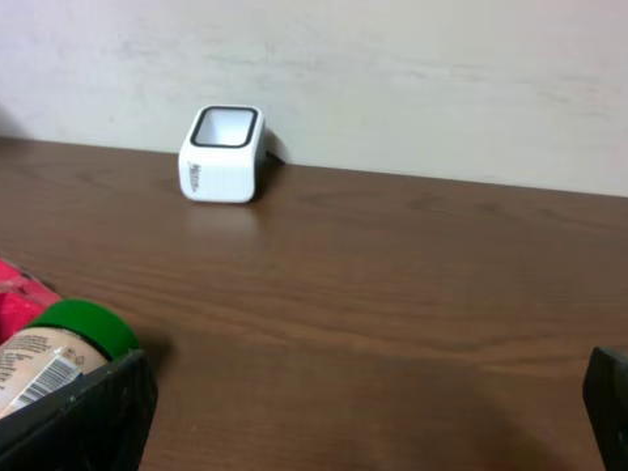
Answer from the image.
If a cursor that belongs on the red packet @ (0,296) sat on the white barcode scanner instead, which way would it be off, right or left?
right
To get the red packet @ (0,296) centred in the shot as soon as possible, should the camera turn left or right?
left
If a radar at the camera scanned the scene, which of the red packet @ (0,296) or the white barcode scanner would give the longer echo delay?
the white barcode scanner
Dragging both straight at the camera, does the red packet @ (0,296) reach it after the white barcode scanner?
no
